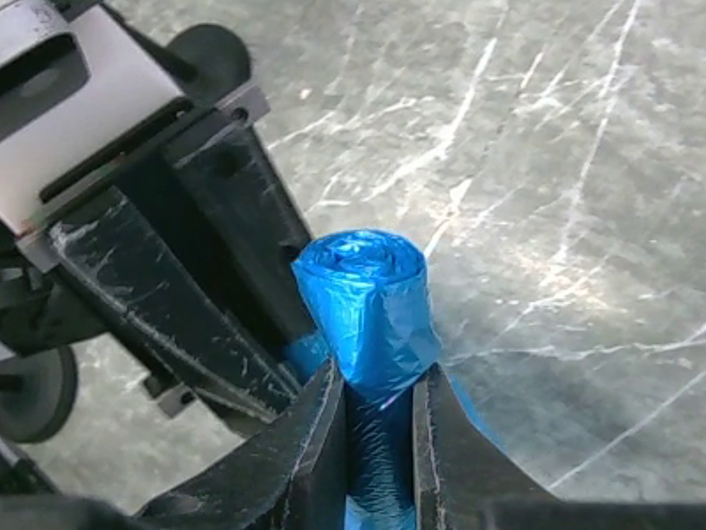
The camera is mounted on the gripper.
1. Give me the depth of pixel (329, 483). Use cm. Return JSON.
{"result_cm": 10.0}
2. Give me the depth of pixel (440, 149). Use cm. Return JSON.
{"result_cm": 54.3}
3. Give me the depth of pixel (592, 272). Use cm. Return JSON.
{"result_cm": 47.0}
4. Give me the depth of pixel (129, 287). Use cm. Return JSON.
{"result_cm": 18.8}
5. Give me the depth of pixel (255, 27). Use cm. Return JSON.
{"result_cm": 65.9}
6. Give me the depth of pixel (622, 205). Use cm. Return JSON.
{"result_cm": 46.8}
